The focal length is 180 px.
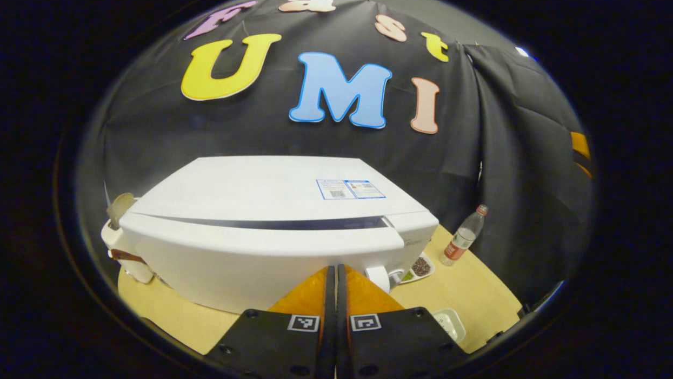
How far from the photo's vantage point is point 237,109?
409 millimetres

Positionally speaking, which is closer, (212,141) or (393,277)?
(393,277)

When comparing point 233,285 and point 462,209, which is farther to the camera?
point 462,209

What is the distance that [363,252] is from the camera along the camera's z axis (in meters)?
0.139

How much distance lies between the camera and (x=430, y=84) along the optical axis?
54.9 centimetres

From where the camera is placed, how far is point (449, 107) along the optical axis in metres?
0.599

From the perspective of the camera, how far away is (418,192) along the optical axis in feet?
2.439

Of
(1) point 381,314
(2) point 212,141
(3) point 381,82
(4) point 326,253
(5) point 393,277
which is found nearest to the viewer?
(1) point 381,314

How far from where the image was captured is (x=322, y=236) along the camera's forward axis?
14.4 cm

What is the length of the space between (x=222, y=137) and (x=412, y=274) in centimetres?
71.2

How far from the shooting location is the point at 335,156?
595mm

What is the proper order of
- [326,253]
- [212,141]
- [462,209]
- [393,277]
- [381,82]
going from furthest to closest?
[462,209], [381,82], [212,141], [393,277], [326,253]

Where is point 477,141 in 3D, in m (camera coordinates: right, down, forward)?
(0.711, -0.278, 0.619)

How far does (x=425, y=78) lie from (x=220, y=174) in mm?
846

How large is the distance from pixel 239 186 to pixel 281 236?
127 millimetres

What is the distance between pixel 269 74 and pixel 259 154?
302 millimetres

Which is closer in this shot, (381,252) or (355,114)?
(381,252)

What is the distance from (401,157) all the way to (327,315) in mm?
687

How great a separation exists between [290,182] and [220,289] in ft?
0.630

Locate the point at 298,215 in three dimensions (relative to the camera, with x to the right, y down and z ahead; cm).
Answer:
(-3.9, 3.0, 17.0)

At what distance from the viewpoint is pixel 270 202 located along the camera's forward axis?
0.188m

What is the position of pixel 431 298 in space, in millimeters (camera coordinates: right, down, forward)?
(244, 313, 306)

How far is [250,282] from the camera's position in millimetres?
132
